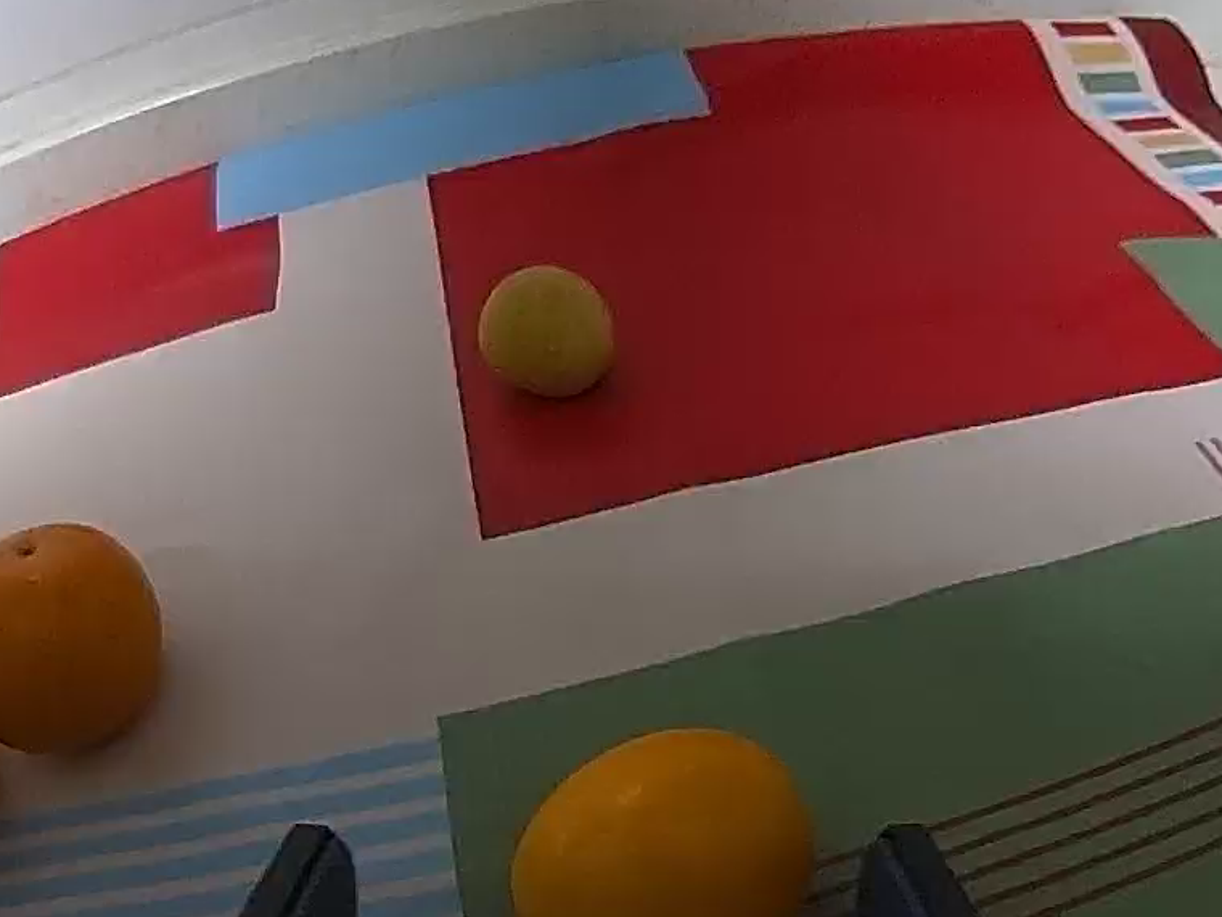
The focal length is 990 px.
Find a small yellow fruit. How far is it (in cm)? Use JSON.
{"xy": [545, 332], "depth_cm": 20.1}
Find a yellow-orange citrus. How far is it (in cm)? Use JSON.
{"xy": [661, 859], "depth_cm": 11.2}
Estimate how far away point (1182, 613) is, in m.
0.156
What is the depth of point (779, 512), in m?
0.184
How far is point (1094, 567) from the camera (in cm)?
16.6
